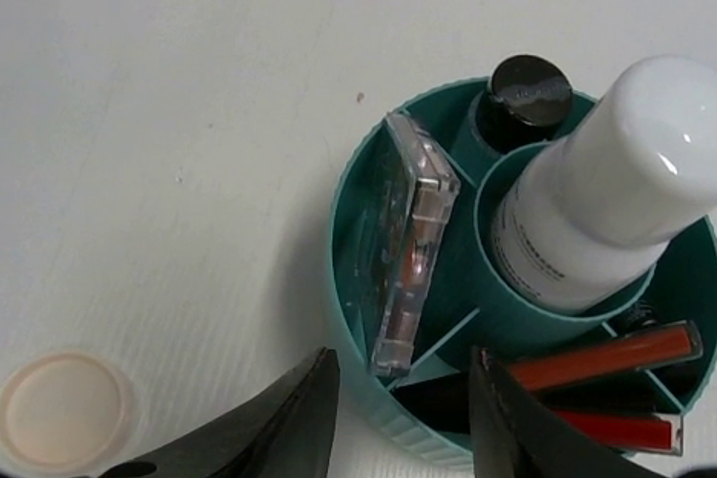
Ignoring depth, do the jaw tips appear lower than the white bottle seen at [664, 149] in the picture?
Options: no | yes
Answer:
yes
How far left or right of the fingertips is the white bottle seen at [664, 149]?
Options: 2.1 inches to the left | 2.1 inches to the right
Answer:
2.1 inches to the right
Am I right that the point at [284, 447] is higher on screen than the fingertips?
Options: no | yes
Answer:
no
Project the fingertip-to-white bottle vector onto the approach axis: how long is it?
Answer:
0.7 inches
